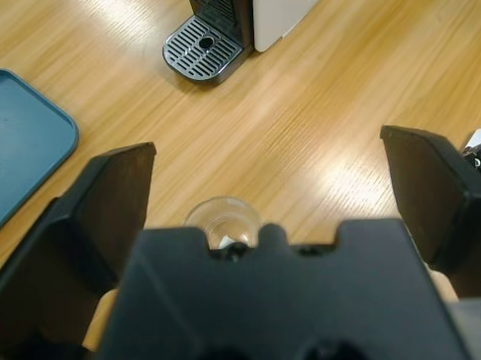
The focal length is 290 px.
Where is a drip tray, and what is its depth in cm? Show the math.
Location: (201, 52)
Edges: (172, 34), (229, 72)
Size in pixels = √((229 - 172)² + (72 - 34)²) = 69 px
Real size ≈ 8.9 cm
Depth = focal length × real size / size in pixels = 290 × 8.9 / 69 = 37.4 cm
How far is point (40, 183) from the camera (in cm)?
33.0
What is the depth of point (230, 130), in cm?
36.2
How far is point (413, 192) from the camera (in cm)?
9.8
